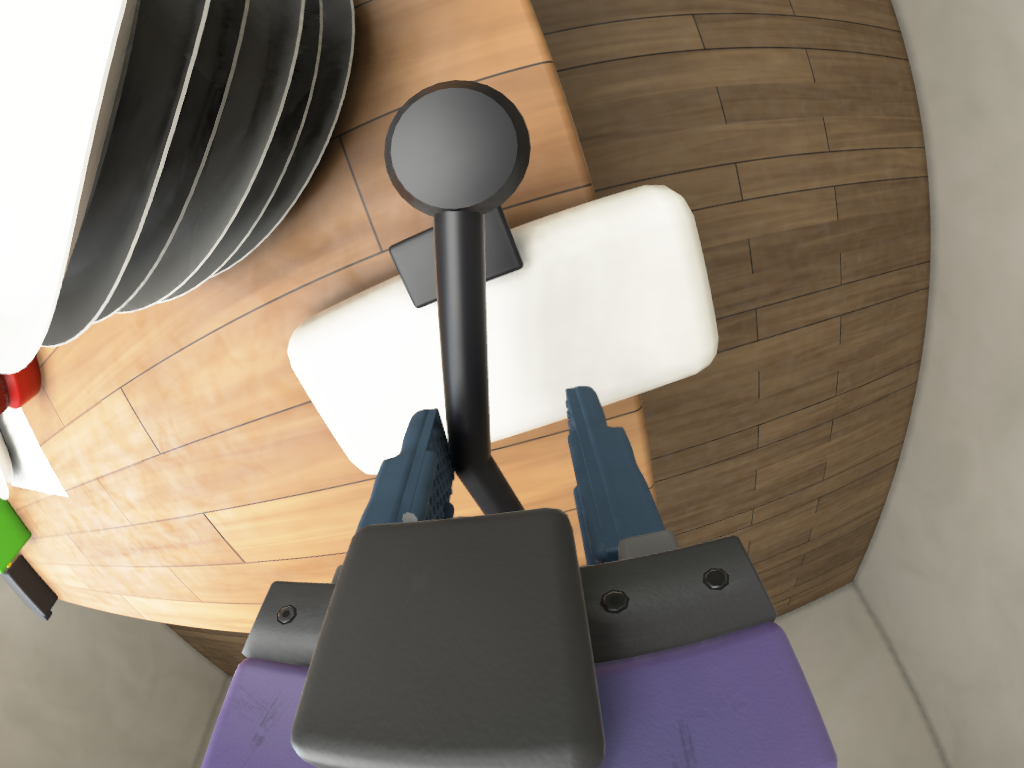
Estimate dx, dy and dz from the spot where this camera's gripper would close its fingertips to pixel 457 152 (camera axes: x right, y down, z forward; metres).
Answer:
(-0.013, -0.081, -0.054)

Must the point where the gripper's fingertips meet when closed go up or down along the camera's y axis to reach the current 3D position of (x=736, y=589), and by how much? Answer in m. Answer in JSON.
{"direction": "down", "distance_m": 0.017}

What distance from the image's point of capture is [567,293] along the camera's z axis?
211 mm

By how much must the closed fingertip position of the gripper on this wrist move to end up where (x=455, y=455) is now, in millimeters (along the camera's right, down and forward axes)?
(-19, 9, -5)

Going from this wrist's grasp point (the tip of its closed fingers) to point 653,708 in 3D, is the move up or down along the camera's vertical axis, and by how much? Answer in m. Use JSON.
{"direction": "down", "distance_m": 0.026}

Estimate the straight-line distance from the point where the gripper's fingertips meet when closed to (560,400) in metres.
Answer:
0.088

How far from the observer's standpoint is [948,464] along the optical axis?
3.199ft

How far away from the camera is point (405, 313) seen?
217 millimetres

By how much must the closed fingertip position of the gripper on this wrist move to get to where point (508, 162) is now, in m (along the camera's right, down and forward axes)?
(0.001, -0.079, -0.051)

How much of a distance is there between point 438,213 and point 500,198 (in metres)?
0.019

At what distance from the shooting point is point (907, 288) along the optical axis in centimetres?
96.0

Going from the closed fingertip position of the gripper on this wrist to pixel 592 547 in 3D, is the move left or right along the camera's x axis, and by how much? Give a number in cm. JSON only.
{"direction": "right", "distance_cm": 1.9}

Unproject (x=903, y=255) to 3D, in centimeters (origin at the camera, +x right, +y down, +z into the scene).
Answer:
(128.6, -42.2, 91.1)

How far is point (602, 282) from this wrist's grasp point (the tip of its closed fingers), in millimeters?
99

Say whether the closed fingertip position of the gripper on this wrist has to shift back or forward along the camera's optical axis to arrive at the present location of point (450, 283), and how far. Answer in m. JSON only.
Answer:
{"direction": "back", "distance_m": 0.034}

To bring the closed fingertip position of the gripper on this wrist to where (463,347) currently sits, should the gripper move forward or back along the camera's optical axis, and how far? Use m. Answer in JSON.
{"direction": "back", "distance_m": 0.025}

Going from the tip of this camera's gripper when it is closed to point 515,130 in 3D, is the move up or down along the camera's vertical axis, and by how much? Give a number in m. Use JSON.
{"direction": "up", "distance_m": 0.087}

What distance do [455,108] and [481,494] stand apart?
0.436 feet

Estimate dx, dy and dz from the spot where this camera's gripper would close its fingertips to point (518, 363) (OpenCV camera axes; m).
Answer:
(0.005, -0.028, 0.072)
